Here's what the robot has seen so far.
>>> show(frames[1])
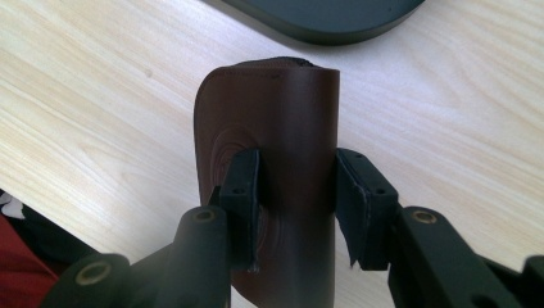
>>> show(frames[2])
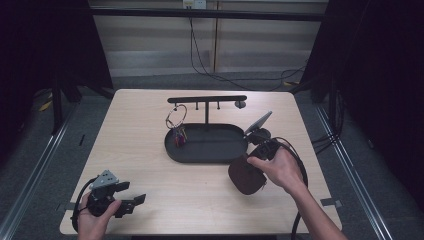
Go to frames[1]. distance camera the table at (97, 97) 21.5 centimeters
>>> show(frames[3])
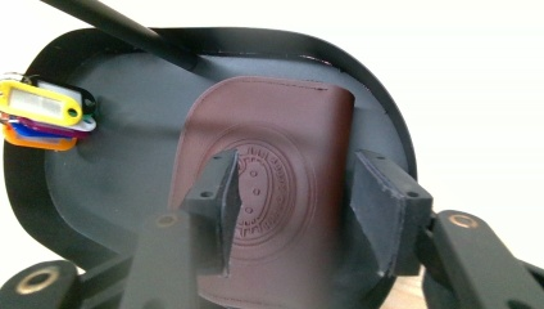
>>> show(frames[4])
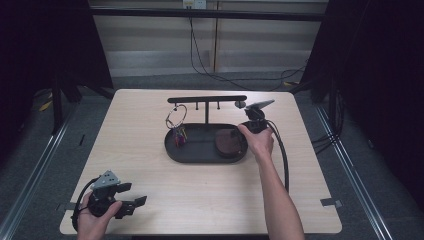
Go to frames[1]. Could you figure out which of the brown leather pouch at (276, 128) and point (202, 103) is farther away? point (202, 103)
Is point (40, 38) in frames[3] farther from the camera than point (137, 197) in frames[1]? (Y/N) Y
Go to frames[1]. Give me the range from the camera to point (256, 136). 9.8 centimeters
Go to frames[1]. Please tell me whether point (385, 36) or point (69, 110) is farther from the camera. point (69, 110)
